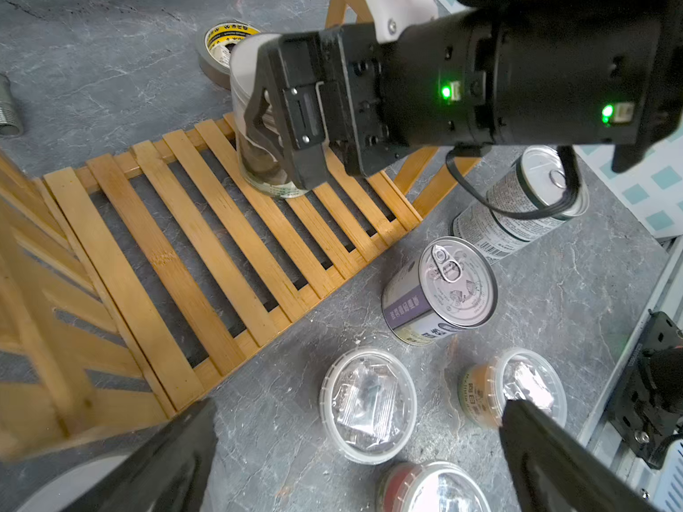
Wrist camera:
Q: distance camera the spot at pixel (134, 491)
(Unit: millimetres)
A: Around 68 millimetres.
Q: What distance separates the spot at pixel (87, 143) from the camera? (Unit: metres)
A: The camera is 0.291 metres from the spot at pixel (87, 143).
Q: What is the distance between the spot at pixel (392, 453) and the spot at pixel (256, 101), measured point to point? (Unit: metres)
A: Around 0.229 metres, point to point.
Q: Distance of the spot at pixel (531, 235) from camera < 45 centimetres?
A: Yes
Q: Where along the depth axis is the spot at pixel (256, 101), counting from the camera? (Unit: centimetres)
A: It's about 18.6 centimetres away.
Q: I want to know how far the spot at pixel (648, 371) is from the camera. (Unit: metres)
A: The depth is 0.341 metres.
